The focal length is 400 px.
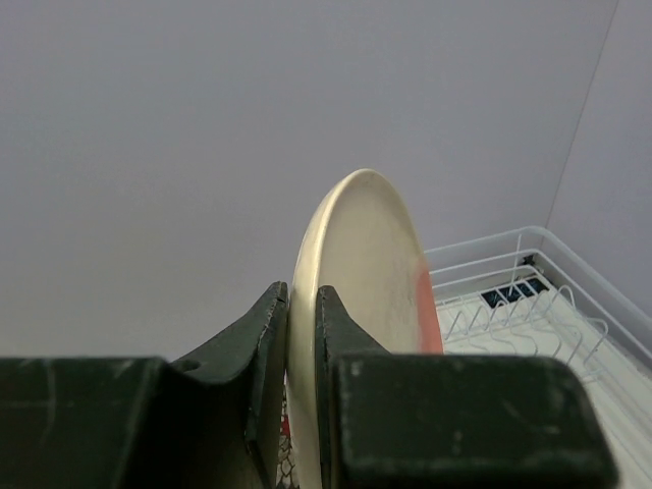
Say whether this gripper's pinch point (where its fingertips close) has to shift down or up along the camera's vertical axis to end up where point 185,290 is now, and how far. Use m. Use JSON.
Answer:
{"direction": "down", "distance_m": 0.041}

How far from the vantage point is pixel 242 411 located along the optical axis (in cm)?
6.3

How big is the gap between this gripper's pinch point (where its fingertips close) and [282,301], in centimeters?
2.4

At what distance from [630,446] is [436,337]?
34.2 centimetres

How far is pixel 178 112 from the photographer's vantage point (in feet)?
1.310

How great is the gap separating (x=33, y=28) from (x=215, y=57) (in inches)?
5.80

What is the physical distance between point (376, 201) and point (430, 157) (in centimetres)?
30.0

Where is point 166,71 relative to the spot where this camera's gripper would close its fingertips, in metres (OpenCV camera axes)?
(-0.138, -0.183, 0.224)

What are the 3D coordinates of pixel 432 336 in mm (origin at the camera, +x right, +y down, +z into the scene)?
(86, 67, 302)

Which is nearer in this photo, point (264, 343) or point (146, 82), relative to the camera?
point (264, 343)

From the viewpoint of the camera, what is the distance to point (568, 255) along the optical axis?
1.821 feet

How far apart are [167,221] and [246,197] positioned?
0.317ft

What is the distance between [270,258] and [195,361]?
1.569 ft

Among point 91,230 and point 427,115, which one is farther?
point 427,115

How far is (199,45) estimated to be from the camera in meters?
0.369

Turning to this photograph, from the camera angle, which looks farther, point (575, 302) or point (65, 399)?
point (575, 302)

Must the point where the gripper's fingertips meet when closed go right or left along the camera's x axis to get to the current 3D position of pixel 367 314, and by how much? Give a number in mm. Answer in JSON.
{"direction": "right", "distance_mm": 33}

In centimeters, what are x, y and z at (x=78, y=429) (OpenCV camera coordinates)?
(-1.8, 1.4, 3.0)

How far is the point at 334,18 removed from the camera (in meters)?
0.389

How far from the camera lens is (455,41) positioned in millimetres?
439

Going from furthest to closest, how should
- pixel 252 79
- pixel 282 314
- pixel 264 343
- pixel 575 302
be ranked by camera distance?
pixel 575 302 > pixel 252 79 > pixel 282 314 > pixel 264 343

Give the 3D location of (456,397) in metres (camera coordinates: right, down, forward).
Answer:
(0.011, 0.012, 0.032)

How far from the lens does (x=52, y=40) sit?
0.336 metres

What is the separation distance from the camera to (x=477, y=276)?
0.644 metres

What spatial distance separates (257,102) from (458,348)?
43.2 cm

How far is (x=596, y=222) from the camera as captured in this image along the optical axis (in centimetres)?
57.8

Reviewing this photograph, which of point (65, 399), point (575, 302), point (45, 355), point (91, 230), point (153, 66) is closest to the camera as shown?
point (65, 399)
